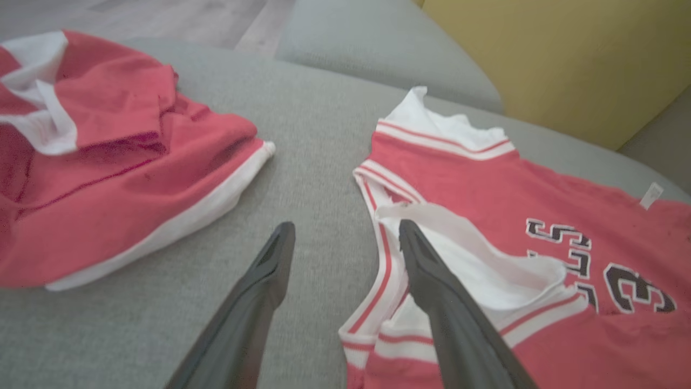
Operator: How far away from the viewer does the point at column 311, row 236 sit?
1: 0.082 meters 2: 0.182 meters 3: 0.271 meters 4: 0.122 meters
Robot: 2
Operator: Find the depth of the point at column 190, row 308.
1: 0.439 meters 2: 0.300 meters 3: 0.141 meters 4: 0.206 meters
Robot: 3
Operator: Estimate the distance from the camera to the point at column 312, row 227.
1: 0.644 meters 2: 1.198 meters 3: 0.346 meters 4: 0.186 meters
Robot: 4
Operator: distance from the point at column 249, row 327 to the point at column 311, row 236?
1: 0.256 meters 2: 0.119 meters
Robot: 2
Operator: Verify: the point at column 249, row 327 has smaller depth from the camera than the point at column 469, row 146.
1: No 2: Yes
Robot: 2
